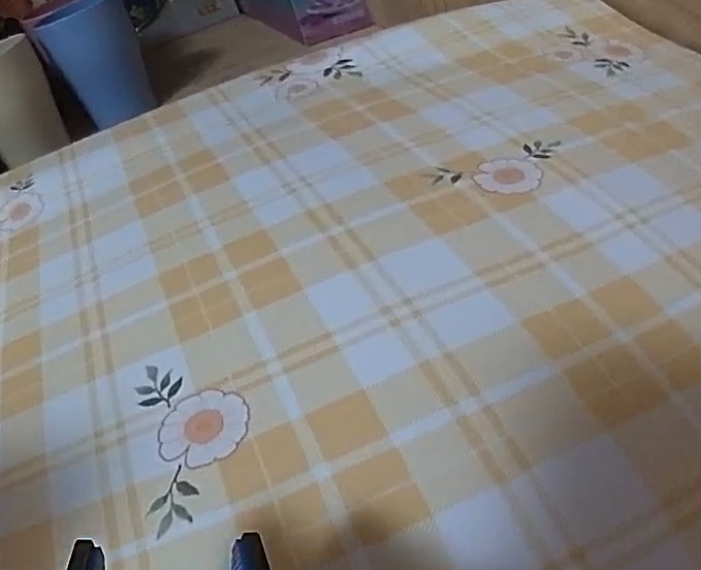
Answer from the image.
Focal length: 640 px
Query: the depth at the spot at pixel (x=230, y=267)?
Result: about 25.4 cm
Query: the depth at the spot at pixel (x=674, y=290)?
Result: about 20.4 cm
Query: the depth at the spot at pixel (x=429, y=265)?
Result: about 23.3 cm
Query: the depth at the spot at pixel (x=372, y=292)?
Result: about 22.7 cm
